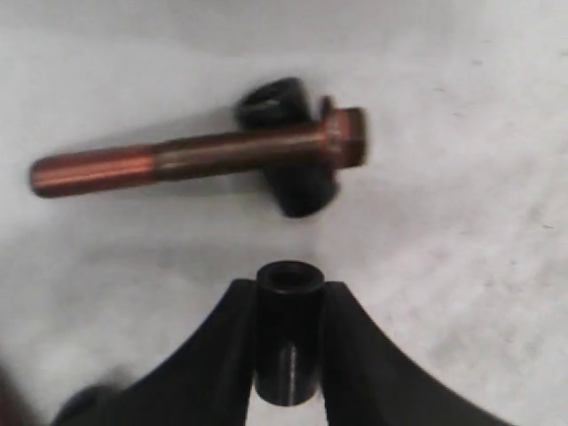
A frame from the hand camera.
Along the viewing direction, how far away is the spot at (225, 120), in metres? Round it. 0.12 metres.
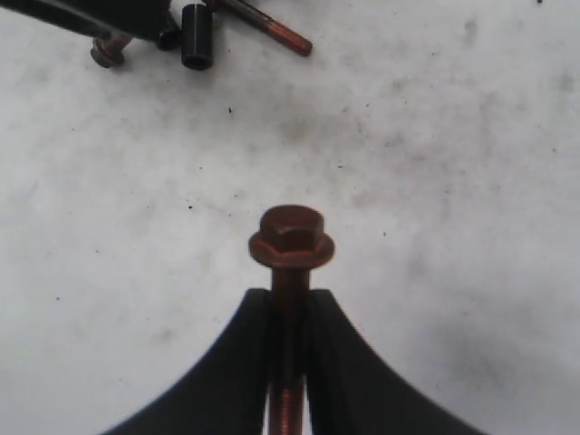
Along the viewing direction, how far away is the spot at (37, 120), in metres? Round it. 0.28 metres.
